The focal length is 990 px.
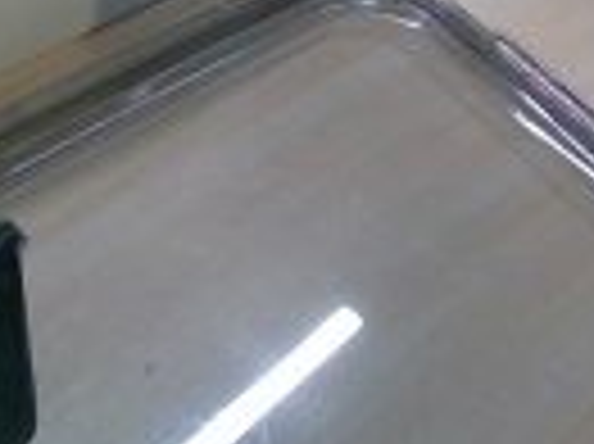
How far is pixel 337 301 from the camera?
171 mm

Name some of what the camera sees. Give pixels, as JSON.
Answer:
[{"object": "clear lid", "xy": [333, 410]}]

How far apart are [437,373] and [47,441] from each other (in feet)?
0.209

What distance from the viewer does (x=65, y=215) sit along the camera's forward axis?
171mm

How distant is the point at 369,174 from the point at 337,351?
0.125 feet

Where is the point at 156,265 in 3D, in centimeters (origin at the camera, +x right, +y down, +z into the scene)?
(-2.4, 0.7, 16.9)

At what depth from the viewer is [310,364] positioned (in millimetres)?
164

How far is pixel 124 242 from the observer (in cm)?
17.0

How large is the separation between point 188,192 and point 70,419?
0.152ft

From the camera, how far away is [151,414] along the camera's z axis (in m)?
0.154

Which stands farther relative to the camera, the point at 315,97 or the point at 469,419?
the point at 315,97

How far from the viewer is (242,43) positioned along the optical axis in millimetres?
199

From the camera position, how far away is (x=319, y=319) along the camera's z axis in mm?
169

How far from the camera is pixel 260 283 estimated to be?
0.171 metres

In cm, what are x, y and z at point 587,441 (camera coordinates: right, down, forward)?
(4.9, 3.7, 16.4)

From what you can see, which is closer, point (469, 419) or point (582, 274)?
point (469, 419)

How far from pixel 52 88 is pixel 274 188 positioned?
4.5 centimetres
